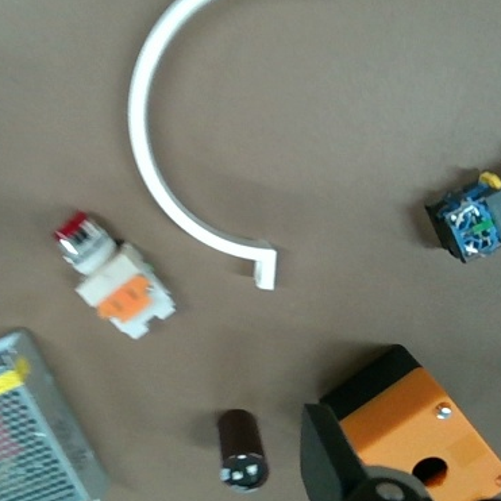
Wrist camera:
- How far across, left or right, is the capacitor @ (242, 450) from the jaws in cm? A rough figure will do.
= 5 right
